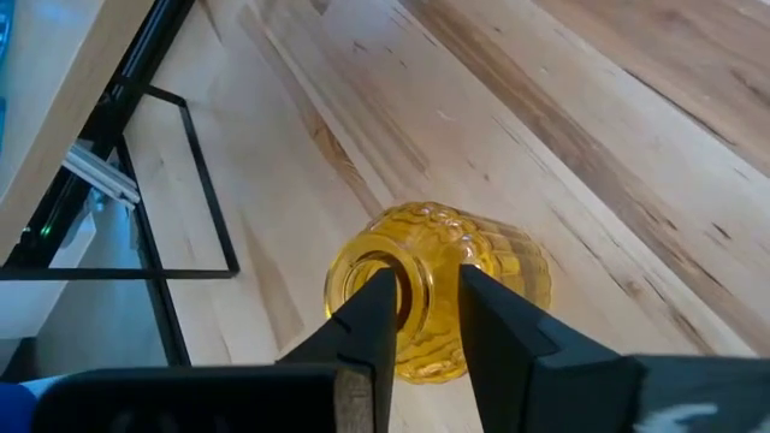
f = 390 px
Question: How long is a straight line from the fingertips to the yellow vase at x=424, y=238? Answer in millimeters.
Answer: About 13 millimeters.

